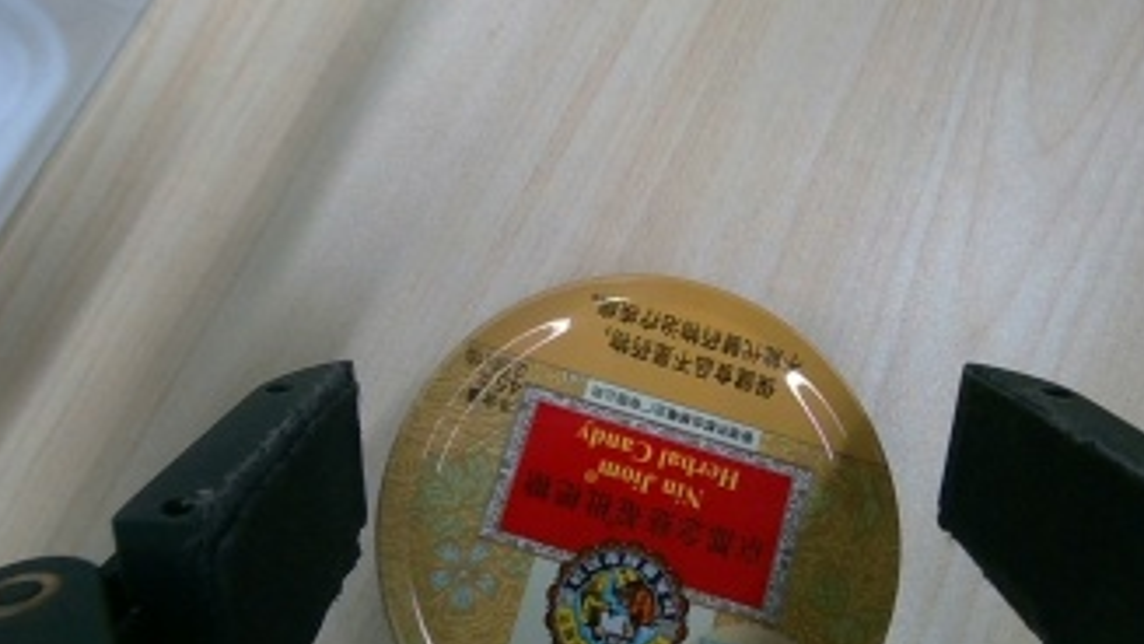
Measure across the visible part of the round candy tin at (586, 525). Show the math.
True span ~ 6.9 cm
Opposite edges: (379, 525), (897, 525)
Span in the image = 897 - 379 = 518 px
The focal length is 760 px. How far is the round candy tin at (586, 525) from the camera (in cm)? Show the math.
Distance = focal length * true span / span in the image = 760 * 6.9 / 518 = 10.1 cm
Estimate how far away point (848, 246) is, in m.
0.136
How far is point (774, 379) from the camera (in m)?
0.105
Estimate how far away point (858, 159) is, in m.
0.139
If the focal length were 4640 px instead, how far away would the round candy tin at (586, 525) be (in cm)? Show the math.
Distance = focal length * true span / span in the image = 4640 * 6.9 / 518 = 61.8 cm
